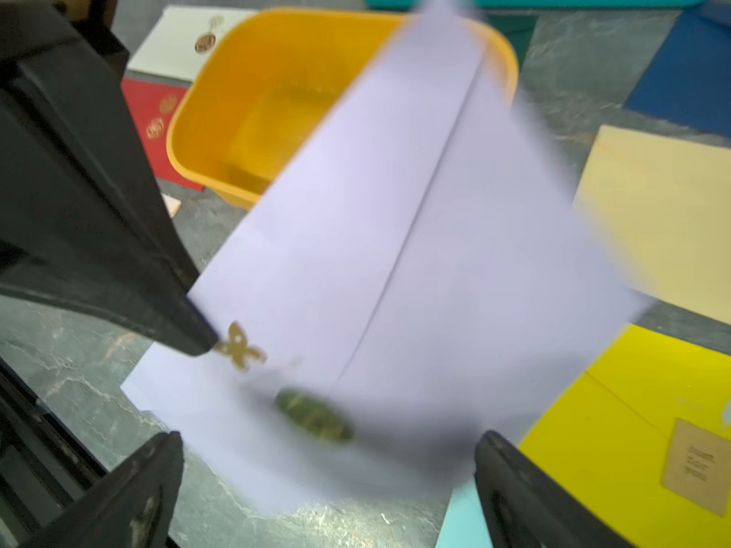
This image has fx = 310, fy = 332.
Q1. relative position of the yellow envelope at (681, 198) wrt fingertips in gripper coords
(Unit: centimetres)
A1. 23.4 centimetres to the right, then 3.8 centimetres up, then 14.2 centimetres forward

